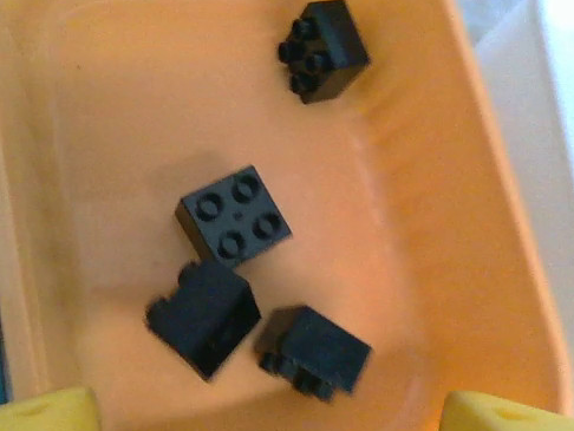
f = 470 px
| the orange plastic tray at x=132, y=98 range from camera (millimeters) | 189 |
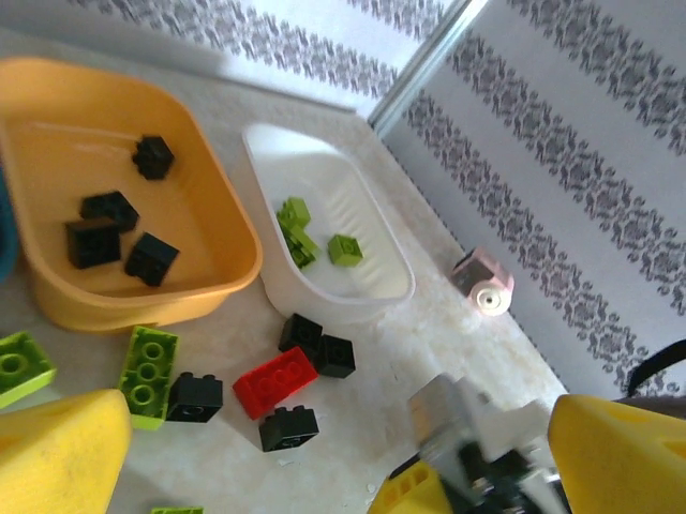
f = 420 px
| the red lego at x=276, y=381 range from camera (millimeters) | 330 |
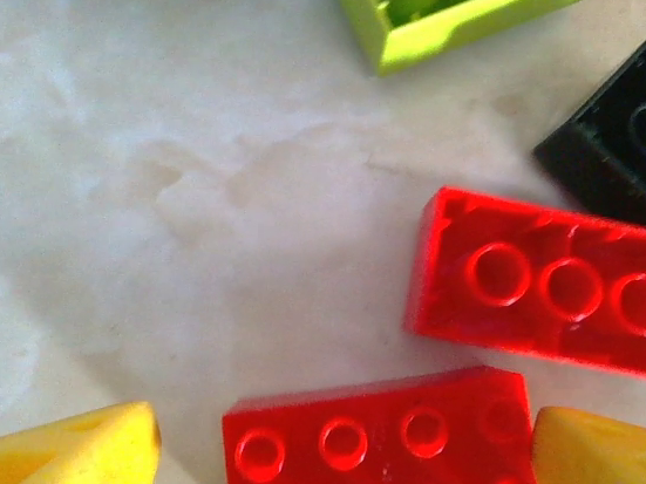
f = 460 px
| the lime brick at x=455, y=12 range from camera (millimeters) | 105 |
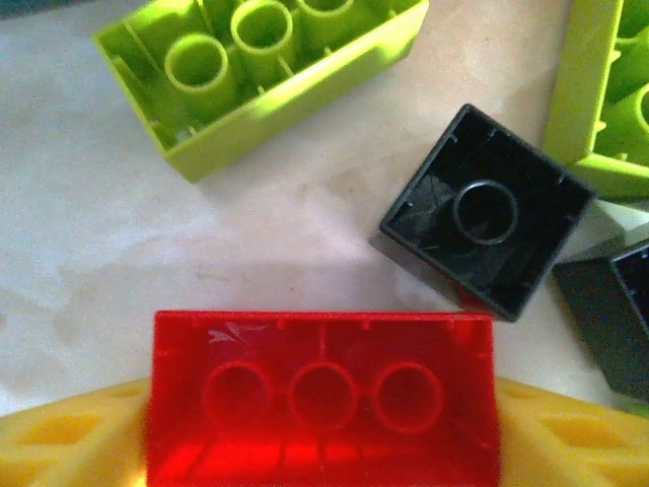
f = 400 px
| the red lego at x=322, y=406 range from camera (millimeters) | 75 |
